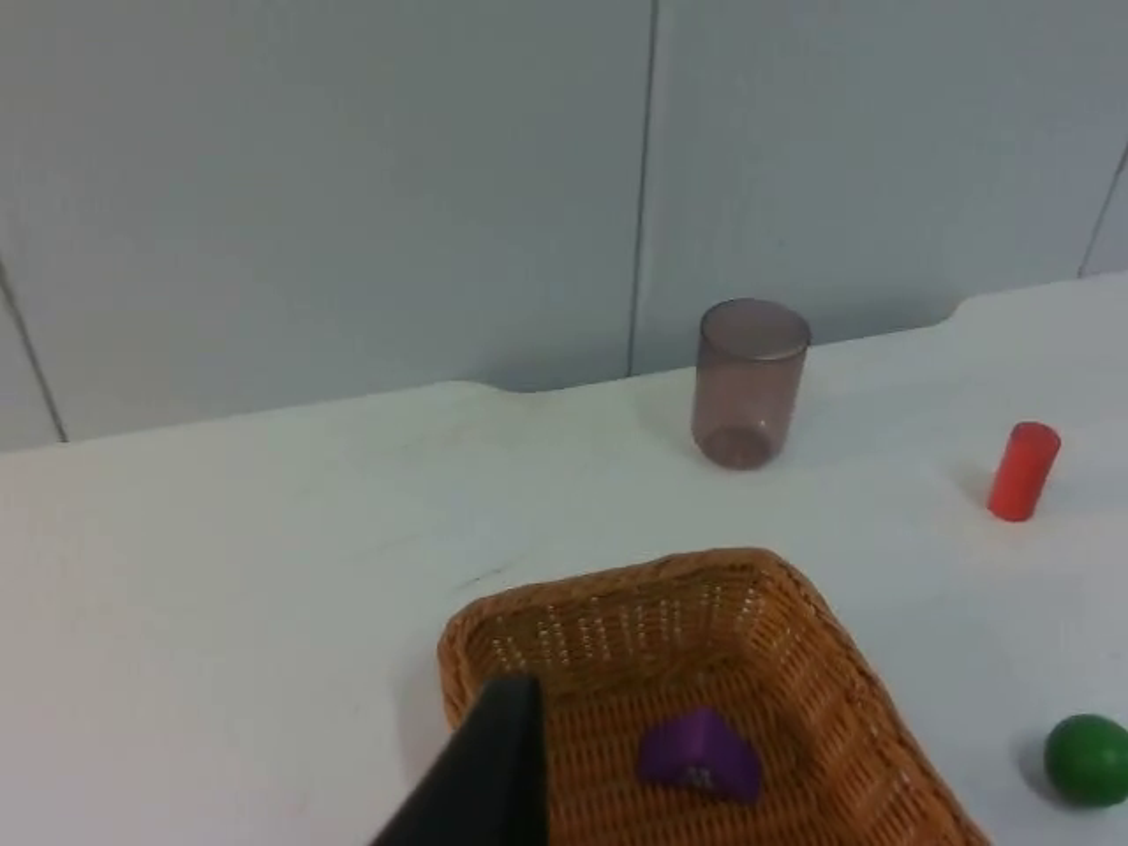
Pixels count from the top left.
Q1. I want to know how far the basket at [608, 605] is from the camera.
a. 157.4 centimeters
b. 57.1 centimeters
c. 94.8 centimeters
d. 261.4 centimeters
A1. b. 57.1 centimeters

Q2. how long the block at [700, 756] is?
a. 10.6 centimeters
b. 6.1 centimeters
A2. b. 6.1 centimeters

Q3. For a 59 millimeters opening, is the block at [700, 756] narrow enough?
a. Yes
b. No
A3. a. Yes

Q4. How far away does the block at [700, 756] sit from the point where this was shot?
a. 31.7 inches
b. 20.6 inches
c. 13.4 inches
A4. b. 20.6 inches

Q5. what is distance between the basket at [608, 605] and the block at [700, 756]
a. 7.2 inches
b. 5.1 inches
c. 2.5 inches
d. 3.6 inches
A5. d. 3.6 inches

